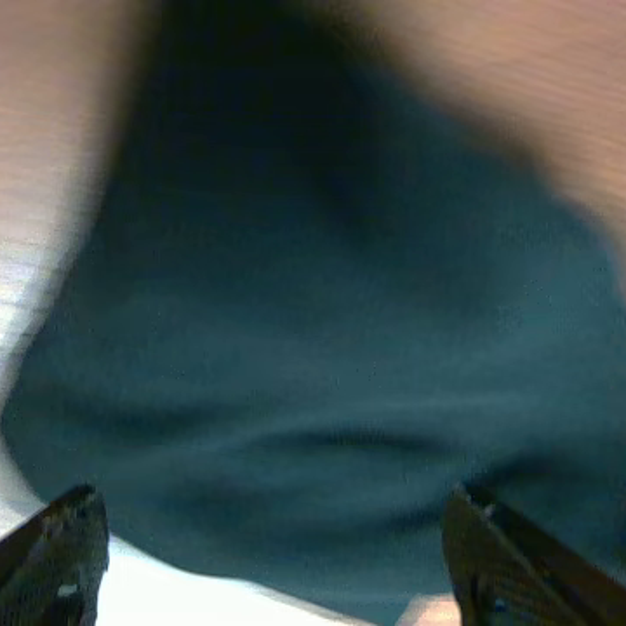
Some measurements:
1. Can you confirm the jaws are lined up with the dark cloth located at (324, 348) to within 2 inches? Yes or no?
Yes.
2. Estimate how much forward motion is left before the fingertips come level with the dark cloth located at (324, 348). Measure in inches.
That'd be 4.4 inches.
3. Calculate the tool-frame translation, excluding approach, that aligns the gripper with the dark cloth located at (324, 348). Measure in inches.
It's 0.7 inches right and 1.3 inches down.
